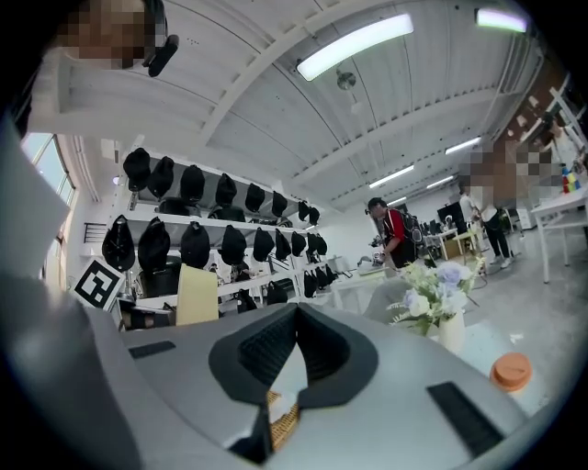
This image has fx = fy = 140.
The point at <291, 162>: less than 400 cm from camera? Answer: yes
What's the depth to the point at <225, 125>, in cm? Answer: It's roughly 136.1 cm from the lens.
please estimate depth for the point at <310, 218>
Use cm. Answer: Roughly 181.6 cm.
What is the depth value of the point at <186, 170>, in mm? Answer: Roughly 651 mm.
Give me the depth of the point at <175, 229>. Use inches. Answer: The camera is 25.9 in from the point at <175, 229>.
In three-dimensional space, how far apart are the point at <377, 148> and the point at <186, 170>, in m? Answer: Somewhere around 3.143 m.
